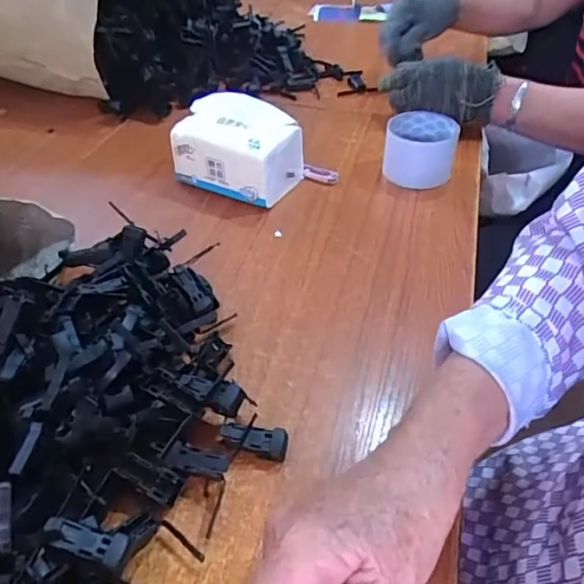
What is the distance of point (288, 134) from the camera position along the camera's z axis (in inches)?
23.27

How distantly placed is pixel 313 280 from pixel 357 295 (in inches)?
1.81

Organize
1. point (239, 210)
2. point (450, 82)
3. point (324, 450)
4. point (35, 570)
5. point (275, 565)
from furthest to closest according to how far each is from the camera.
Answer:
point (450, 82)
point (239, 210)
point (324, 450)
point (35, 570)
point (275, 565)

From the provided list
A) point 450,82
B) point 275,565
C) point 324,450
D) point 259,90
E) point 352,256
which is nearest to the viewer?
point 275,565

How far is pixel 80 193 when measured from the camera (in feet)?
2.023

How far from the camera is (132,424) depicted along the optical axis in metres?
0.342

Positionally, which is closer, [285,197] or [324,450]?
[324,450]

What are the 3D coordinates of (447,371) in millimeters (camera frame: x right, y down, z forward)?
(86, 44, 290)

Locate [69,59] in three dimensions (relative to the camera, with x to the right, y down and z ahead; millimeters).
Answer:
(-303, -317, 715)

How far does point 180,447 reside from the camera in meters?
0.358

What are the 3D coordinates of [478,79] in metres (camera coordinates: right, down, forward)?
(0.243, -0.277, 0.681)

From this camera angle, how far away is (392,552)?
21.9 cm

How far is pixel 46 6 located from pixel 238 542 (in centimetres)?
69.9

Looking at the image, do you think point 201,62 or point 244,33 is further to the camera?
point 244,33

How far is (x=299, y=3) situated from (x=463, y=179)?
0.810 meters

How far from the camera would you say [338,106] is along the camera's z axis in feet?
2.627

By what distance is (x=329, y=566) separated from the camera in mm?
217

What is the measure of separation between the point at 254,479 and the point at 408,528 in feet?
0.529

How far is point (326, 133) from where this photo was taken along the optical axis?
0.736 m

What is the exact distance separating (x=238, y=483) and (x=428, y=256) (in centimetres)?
30.2

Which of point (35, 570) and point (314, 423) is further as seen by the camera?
point (314, 423)

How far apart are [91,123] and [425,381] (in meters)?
0.609

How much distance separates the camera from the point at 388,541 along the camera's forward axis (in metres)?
0.220
